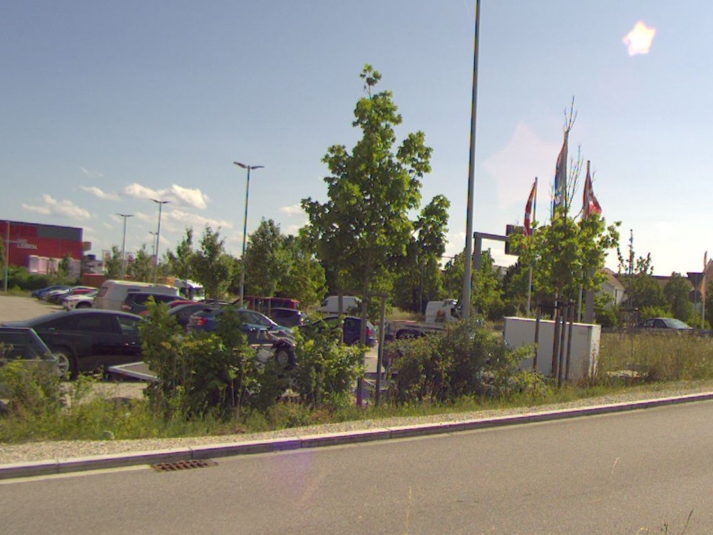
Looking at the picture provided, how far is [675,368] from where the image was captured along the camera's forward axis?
15596mm

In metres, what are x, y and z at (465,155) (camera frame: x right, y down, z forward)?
(2.11, -2.07, 13.14)

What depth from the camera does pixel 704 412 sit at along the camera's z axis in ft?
29.0

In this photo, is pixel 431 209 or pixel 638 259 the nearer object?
pixel 431 209

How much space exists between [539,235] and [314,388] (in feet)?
22.3

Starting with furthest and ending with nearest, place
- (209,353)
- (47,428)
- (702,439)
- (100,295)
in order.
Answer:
(100,295) > (209,353) > (47,428) > (702,439)

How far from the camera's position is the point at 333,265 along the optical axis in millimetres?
12231

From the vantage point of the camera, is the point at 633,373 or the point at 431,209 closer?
the point at 431,209

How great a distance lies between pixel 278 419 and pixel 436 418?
6.01ft

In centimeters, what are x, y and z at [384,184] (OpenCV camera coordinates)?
(46, -126, 1092)

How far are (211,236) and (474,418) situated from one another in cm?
3001

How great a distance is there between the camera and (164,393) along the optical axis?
9162mm

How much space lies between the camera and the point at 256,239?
102ft

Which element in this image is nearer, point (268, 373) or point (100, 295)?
point (268, 373)

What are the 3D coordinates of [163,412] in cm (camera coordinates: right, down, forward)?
(-242, 176, 893)

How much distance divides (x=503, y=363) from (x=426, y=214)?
2831 mm

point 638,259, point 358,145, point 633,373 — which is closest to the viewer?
point 358,145

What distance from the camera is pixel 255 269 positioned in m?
31.6

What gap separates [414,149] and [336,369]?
156 inches

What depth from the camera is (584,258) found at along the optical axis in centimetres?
1351

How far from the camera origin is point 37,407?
24.4 feet

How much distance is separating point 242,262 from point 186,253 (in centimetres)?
1215

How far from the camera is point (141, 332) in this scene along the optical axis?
32.4 ft
